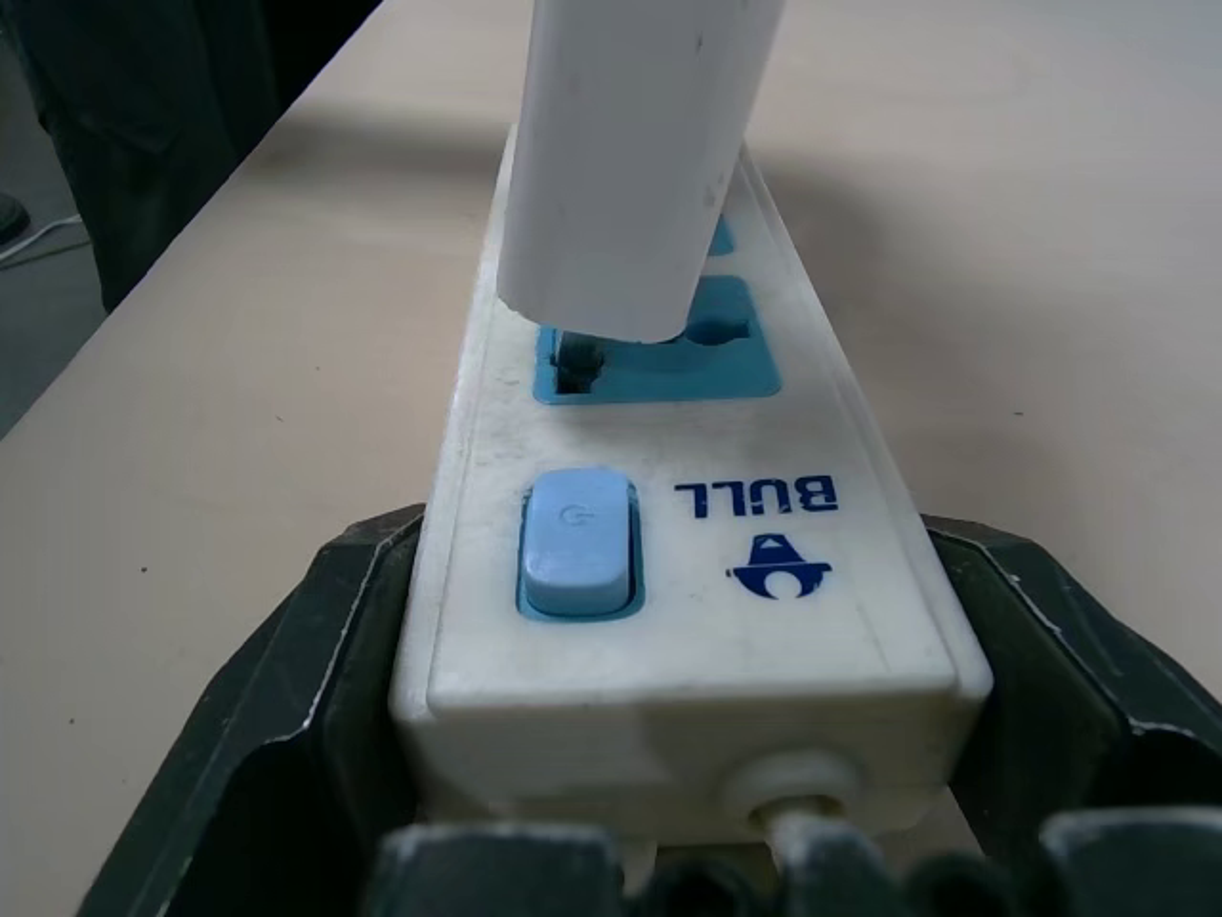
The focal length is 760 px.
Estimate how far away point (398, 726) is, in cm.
6.4
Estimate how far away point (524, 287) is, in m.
0.084
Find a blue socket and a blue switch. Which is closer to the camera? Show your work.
Blue socket: pixel (718, 363), depth ≈ 9.5 cm
Blue switch: pixel (571, 543), depth ≈ 7.3 cm
Comparison: 7.3 < 9.5
Closer: blue switch
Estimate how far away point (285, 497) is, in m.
0.134
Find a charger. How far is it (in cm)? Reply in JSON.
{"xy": [629, 144], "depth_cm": 6.9}
